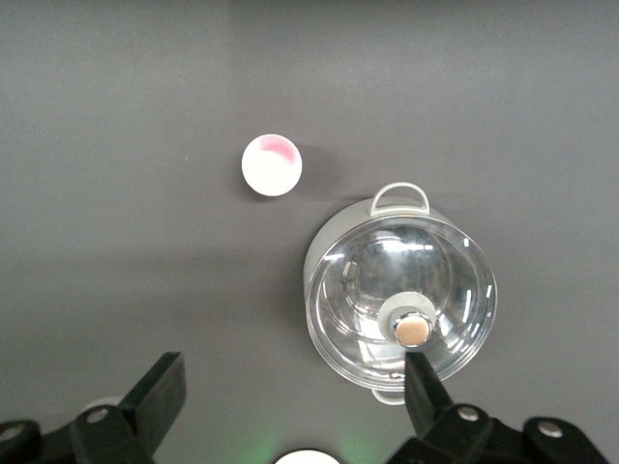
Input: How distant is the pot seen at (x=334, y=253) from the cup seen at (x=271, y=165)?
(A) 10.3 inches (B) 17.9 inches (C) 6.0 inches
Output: (C) 6.0 inches
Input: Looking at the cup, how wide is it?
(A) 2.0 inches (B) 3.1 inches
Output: (B) 3.1 inches
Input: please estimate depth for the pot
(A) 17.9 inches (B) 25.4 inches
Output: (A) 17.9 inches
